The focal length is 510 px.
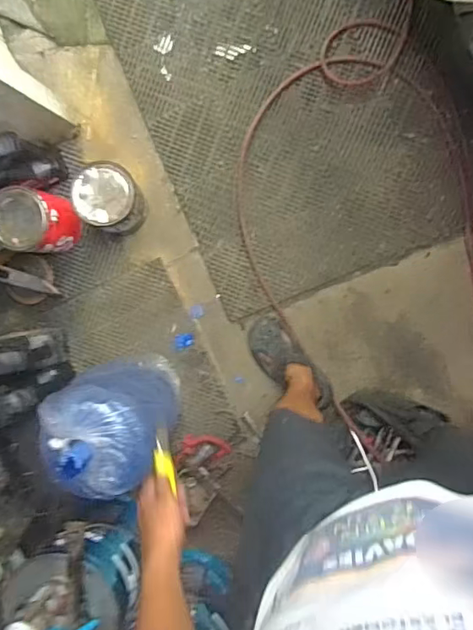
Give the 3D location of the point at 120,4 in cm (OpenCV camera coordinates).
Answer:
(-31.7, -84.7, 137.9)

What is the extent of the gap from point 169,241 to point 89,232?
0.230 metres

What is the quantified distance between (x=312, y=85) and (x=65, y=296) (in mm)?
905

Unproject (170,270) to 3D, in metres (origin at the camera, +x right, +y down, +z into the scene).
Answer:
(-0.191, -0.128, 1.453)

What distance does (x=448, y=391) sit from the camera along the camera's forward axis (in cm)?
139.5

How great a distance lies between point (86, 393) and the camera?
119.2 cm

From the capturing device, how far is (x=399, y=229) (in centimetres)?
136.3

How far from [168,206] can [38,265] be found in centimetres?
42.3

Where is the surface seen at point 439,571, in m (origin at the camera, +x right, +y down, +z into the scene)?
(0.147, 0.185, 0.364)

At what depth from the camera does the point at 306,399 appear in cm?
119.6

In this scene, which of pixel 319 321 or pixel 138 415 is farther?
pixel 319 321

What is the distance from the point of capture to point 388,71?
1.314m

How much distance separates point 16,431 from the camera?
58.07 inches

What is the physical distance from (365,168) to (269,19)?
46.8 centimetres

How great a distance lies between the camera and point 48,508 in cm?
148.5

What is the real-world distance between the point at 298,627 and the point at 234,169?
1.213m

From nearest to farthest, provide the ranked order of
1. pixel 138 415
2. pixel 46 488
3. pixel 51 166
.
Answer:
pixel 138 415 < pixel 51 166 < pixel 46 488

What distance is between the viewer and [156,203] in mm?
1440

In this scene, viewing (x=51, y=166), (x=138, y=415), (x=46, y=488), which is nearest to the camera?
(x=138, y=415)

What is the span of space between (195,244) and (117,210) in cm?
27.3

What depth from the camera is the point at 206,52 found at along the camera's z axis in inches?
53.90

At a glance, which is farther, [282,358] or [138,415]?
[282,358]
